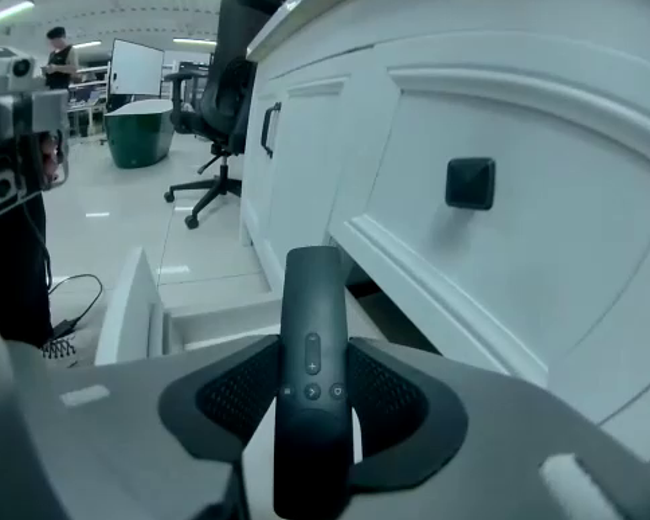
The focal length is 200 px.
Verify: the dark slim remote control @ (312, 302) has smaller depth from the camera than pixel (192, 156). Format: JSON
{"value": true}

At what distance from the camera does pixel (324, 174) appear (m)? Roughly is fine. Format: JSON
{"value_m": 0.25}

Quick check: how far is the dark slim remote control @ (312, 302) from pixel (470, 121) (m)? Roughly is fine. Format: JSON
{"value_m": 0.15}

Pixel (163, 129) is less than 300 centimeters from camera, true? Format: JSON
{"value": true}

